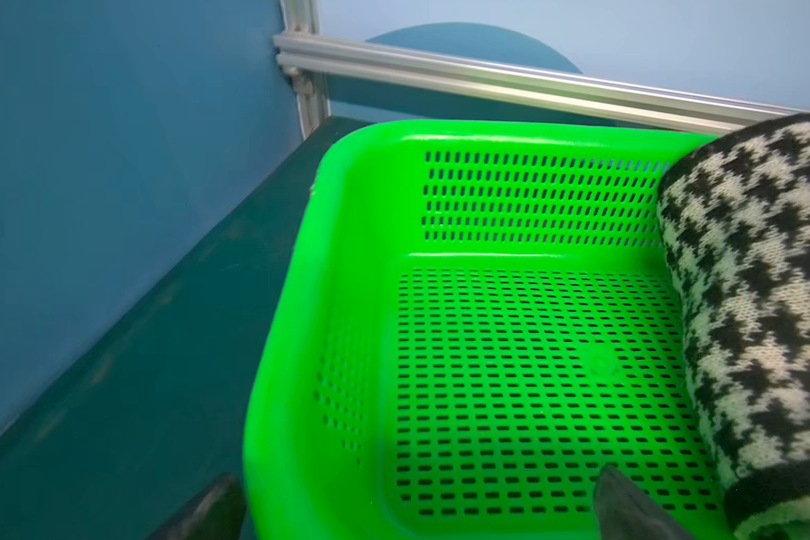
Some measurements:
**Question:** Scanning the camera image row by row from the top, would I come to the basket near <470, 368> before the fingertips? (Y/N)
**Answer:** Y

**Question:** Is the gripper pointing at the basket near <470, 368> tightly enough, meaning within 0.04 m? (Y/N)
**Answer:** N

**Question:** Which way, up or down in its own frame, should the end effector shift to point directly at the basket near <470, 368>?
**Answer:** down

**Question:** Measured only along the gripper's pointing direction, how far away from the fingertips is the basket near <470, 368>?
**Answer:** 10.9 cm

